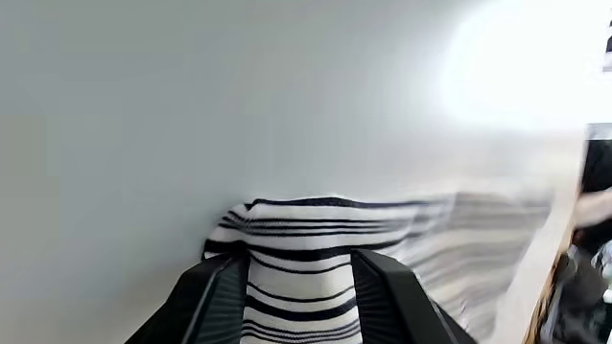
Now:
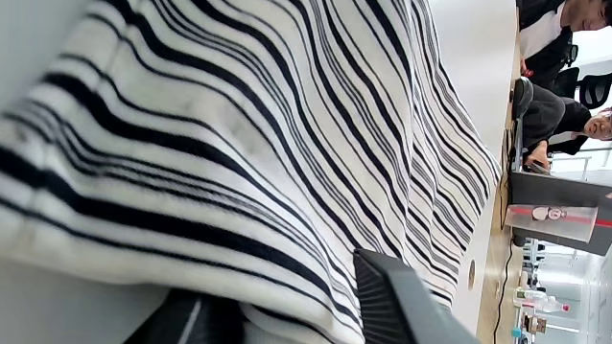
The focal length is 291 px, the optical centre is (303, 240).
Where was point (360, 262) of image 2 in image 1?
on the gripper
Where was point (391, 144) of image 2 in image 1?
out of view
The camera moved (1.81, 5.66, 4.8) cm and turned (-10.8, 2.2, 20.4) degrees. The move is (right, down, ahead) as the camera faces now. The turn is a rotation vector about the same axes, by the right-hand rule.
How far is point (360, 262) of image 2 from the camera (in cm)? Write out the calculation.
Match in image 1: it moves with the camera, so can't triangulate
Estimated depth ≈ 8.3 cm
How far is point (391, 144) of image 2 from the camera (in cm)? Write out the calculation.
Match in image 1: out of view, so can't triangulate
Estimated depth ≈ 13.7 cm
